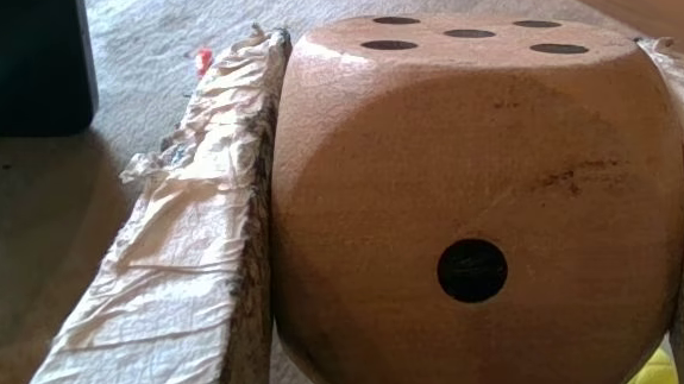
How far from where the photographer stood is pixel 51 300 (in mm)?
907

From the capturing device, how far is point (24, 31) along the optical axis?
3.085 feet

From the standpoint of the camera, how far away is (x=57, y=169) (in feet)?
3.421

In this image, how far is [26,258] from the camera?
0.948 m

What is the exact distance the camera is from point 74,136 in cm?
108.3

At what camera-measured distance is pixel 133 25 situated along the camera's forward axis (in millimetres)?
1246

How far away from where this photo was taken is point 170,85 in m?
1.137

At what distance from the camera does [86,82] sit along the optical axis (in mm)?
1004

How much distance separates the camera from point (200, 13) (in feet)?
4.123
